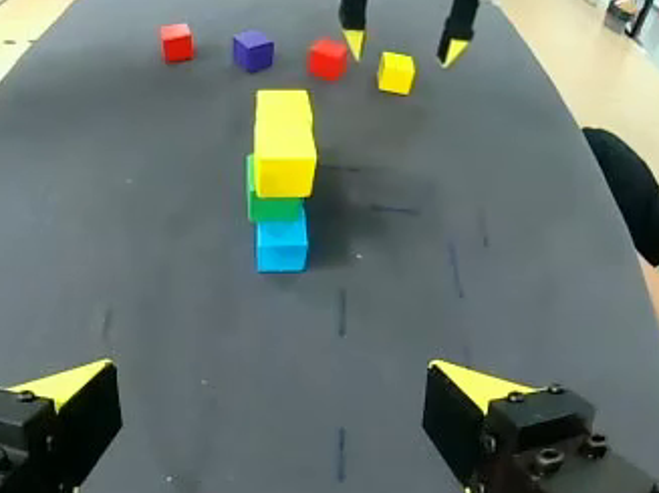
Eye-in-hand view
> If this were one lens of a stereo pair, which would show the larger disparity between left and right images: the small purple cube at x=254, y=47 or the yellow cube at x=285, y=153?
1: the small purple cube 2: the yellow cube
2
> With pixel x growing to the right, is the x of the red cube at x=178, y=41 minus the x of the yellow cube at x=285, y=153 negative or positive?
1: positive 2: negative
2
> In a copy of this image mirrored top-to-bottom, is the red cube at x=178, y=41 to the left or right of the yellow cube at x=285, y=153?
1: left 2: right
1
> Leaving out the nearer of the yellow cube at x=285, y=153 and the red cube at x=178, y=41 to the camera, is the yellow cube at x=285, y=153 the one left?
1: yes 2: no
2
> Does a band rising from the image's bottom edge touch the yellow cube at x=285, y=153 before it touches the small purple cube at x=254, y=47?
1: yes 2: no
1
> If this photo were flipped upside down, would the small purple cube at x=254, y=47 appear above the yellow cube at x=285, y=153?
1: no 2: yes
1
